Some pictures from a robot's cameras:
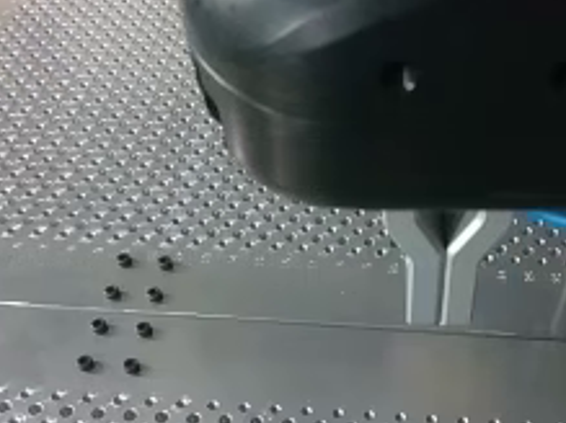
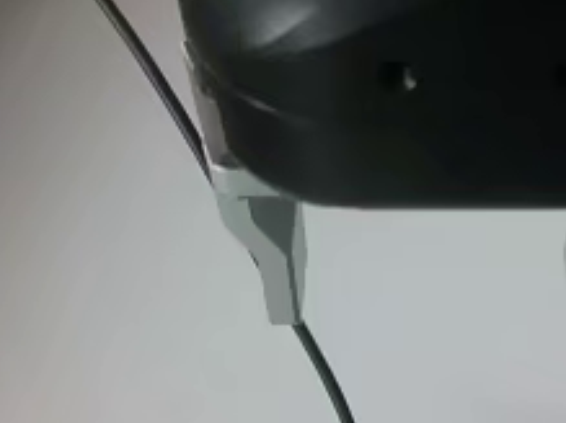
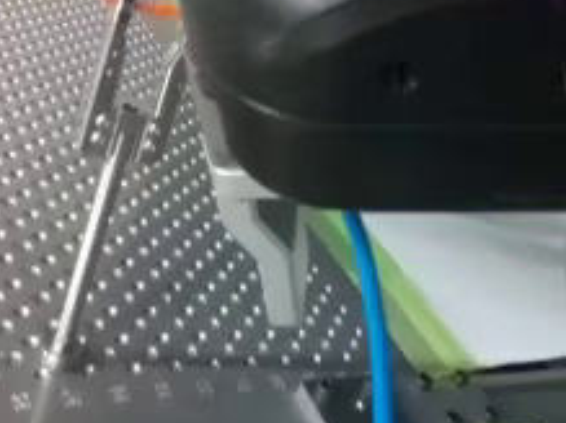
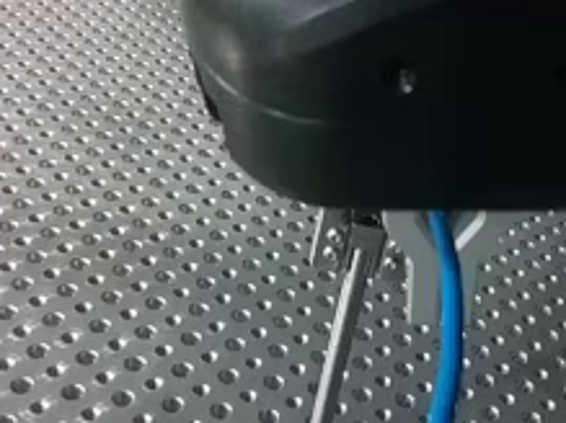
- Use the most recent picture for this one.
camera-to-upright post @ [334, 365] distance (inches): 11.0
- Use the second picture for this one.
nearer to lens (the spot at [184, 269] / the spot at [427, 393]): spot at [427, 393]
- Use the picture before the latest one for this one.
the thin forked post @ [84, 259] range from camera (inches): 13.0
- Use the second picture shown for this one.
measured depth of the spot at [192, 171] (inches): 19.0
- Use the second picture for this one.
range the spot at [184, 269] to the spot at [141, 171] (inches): 3.5
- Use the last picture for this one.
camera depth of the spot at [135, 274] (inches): 15.6
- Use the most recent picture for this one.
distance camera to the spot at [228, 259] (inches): 16.3
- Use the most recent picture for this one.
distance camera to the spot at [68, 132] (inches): 19.6
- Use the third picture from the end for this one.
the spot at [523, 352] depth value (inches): 13.4
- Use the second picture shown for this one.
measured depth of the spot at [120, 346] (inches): 16.1
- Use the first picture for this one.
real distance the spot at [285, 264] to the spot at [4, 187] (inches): 9.5
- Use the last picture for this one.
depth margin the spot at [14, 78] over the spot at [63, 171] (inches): 3.1
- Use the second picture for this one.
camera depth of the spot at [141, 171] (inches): 19.5
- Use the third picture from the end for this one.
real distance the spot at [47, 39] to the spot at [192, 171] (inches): 8.0
